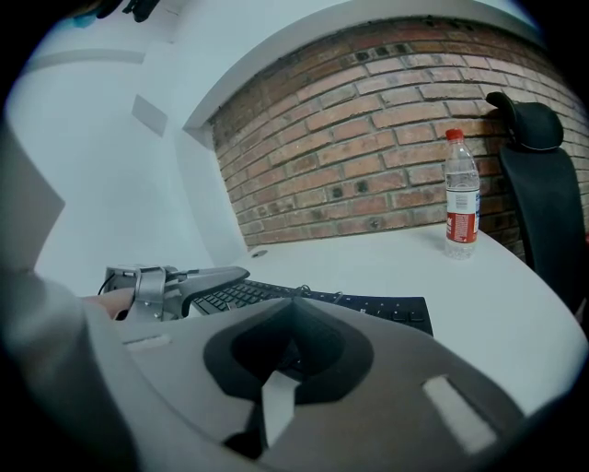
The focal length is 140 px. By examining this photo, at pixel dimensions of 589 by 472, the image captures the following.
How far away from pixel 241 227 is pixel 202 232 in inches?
8.02

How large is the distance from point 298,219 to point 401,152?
0.422 metres

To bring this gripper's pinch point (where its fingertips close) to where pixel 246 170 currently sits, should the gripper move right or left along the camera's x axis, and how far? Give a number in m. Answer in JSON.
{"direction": "left", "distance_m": 0.216}

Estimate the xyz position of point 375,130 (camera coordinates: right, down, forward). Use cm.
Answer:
(24.3, -30.9, 32.5)

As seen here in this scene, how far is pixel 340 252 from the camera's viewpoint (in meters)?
0.394

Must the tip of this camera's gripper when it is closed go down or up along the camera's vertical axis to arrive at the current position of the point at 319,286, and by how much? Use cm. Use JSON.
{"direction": "down", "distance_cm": 5.8}

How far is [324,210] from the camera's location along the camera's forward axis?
0.490m

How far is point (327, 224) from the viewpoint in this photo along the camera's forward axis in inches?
19.84

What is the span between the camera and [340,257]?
0.363m

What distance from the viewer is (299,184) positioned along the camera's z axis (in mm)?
499

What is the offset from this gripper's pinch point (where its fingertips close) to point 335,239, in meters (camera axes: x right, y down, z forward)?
(0.154, -0.033, 0.384)

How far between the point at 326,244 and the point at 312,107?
0.479 m

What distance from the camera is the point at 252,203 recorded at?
24.92 inches

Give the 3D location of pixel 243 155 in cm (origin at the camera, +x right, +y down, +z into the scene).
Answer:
(-23.4, -35.7, 56.7)

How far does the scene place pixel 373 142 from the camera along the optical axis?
0.343m

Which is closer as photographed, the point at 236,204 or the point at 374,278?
the point at 374,278

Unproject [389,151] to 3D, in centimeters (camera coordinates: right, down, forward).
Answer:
(28.1, -24.3, 33.1)

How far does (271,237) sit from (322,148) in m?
0.433

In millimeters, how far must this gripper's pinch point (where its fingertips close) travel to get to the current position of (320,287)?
190

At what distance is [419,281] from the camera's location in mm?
188

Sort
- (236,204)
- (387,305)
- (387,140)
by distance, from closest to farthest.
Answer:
(387,305)
(387,140)
(236,204)

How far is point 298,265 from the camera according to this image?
1.291 feet

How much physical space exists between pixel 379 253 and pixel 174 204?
0.786 meters

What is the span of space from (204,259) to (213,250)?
6.0cm

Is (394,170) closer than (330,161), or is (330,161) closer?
(394,170)

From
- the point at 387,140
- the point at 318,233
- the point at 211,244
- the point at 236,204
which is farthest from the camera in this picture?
the point at 236,204

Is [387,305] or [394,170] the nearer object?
[387,305]
